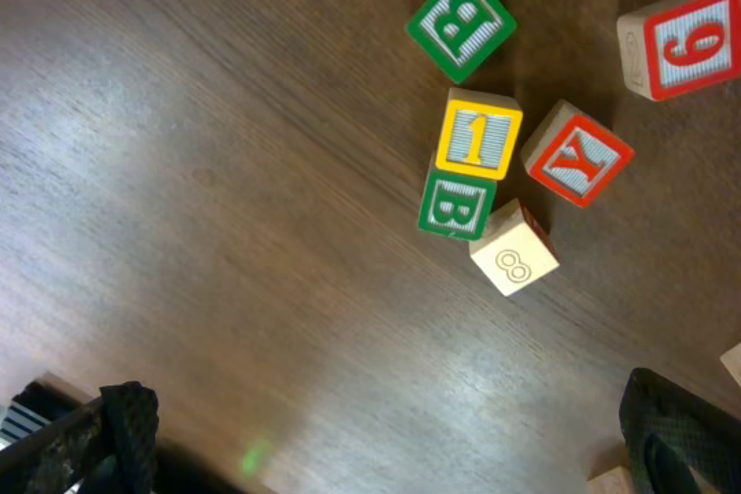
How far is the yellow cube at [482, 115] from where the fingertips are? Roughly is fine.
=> Close to 5 in.
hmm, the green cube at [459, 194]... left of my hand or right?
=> From what I can see, right.
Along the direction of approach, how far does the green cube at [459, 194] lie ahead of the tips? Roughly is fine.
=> 5 in ahead.
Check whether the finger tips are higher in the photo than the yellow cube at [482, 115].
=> No.
